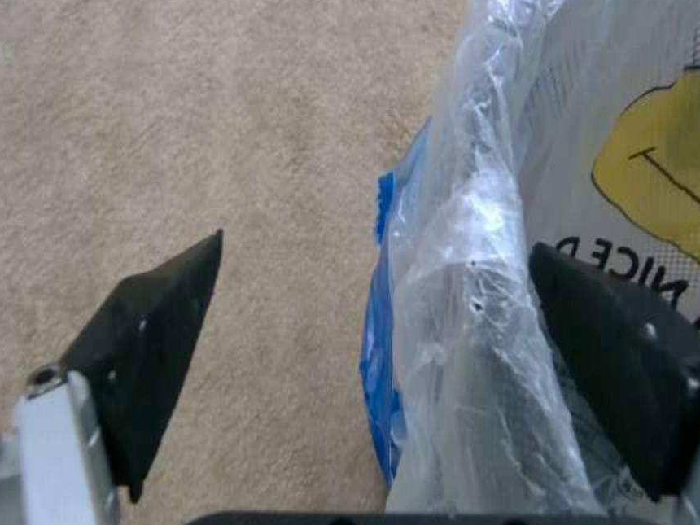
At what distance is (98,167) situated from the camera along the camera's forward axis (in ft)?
1.261

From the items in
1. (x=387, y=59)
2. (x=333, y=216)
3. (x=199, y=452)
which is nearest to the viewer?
(x=199, y=452)

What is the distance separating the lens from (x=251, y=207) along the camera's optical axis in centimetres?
39.6

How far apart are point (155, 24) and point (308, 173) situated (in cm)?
22.8

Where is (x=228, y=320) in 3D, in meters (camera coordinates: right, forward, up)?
(-0.109, 0.353, -0.039)

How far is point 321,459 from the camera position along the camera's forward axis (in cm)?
32.7

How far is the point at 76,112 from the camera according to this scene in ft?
1.314

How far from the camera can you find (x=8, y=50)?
0.411 metres

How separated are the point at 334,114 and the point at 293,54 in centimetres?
8.0

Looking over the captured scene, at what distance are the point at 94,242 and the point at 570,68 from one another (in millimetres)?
382

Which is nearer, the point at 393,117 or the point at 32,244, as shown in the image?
the point at 32,244

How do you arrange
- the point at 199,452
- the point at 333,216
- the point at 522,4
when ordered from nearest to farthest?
the point at 522,4 < the point at 199,452 < the point at 333,216

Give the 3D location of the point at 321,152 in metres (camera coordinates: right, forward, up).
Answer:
(-0.032, 0.434, 0.090)

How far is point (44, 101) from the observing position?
399 millimetres

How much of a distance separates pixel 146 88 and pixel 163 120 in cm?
3.8

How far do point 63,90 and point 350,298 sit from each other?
341 millimetres

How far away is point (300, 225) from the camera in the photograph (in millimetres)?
397

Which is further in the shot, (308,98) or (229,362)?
(308,98)

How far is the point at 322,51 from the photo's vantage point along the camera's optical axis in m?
0.480

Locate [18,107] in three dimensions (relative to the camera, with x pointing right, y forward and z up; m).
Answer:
(-0.336, 0.392, 0.118)

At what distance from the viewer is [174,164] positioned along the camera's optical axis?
1.310 ft

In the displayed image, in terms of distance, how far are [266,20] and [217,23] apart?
5.7 centimetres

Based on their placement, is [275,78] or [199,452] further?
[275,78]
